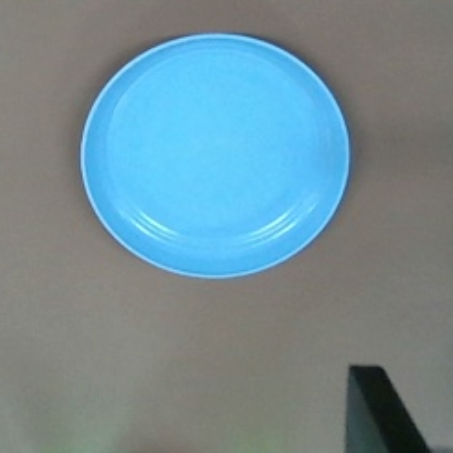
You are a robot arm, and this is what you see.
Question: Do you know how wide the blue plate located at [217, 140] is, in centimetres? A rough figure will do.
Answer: approximately 20 cm

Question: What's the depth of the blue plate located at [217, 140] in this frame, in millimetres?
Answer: approximately 536 mm

